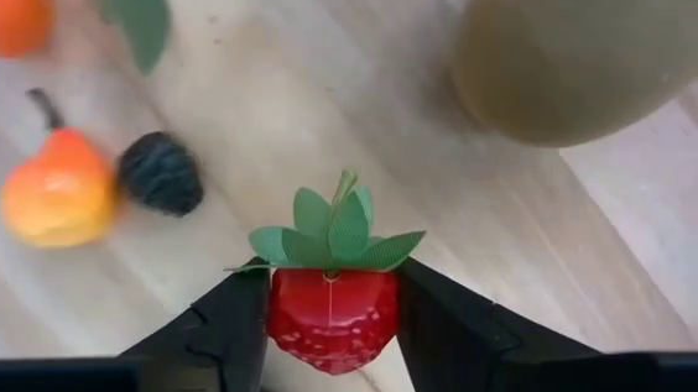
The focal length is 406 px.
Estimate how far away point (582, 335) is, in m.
0.131
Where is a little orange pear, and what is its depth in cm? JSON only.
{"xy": [57, 192], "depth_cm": 11.2}
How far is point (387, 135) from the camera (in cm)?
12.3
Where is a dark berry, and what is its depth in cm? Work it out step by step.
Pixel: (160, 174)
Endpoints: (131, 146), (194, 209)
Apparent size = sqrt((194 - 131)^2 + (209 - 146)^2) = 89 px
True size: about 2.6 cm
Depth = focal length * true size / apparent size = 406 * 2.6 / 89 = 11.9 cm
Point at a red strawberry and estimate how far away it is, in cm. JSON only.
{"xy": [330, 312], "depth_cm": 8.8}
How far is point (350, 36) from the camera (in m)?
0.118
